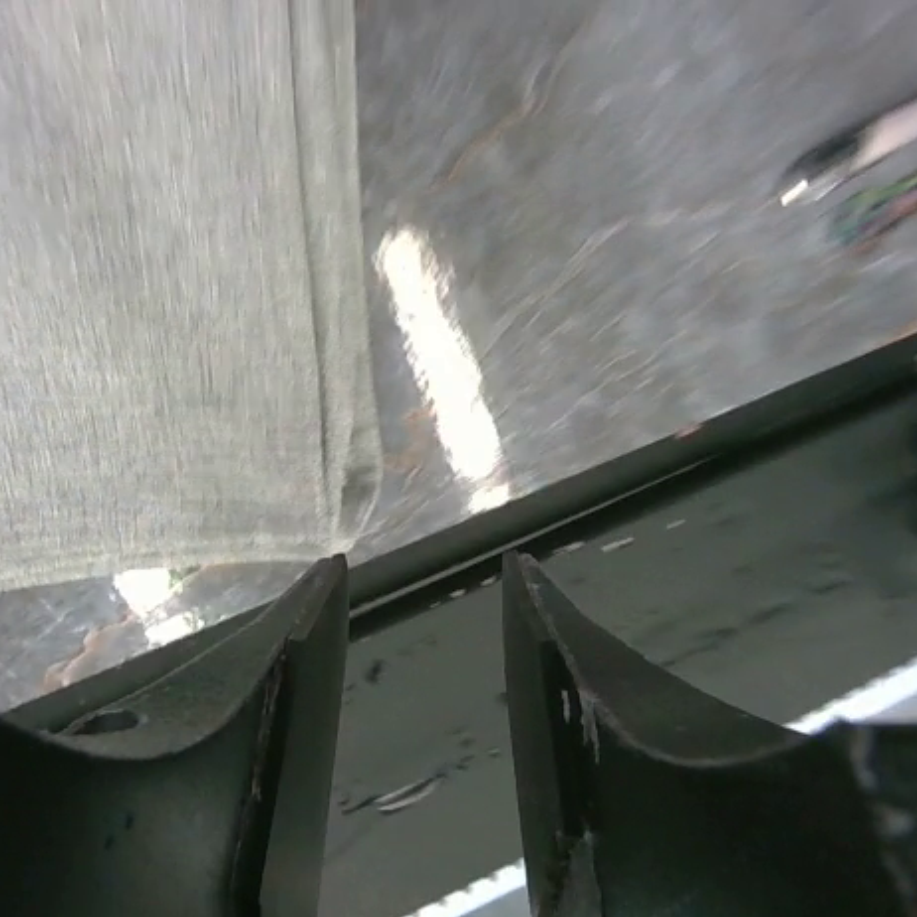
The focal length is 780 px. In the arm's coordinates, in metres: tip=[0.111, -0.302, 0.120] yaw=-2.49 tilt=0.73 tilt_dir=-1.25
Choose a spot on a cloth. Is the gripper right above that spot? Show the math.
Cloth: pixel (78, 316)
Going straight down, the gripper lands at: (334, 475)
Error right in the image: about -0.072 m
Error up in the image: about 0.051 m
Image right, in the arm's axes = (cos(yaw), sin(yaw)) = (cos(-2.49), sin(-2.49)) = (-0.795, -0.606)
Image up, in the arm's axes = (-sin(yaw), cos(yaw)) = (0.606, -0.795)
Move = error right * image right + error up * image up = -0.072 * (-0.795, -0.606) + 0.051 * (0.606, -0.795) = (0.088, 0.003) m
New position = tip + move = (0.111, -0.302) + (0.088, 0.003) = (0.199, -0.299) m
Length of the move = sqrt(0.088^2 + 0.003^2) = 0.088 m
Lined up (within 0.02 m)? 0.088 >= 0.02, so no
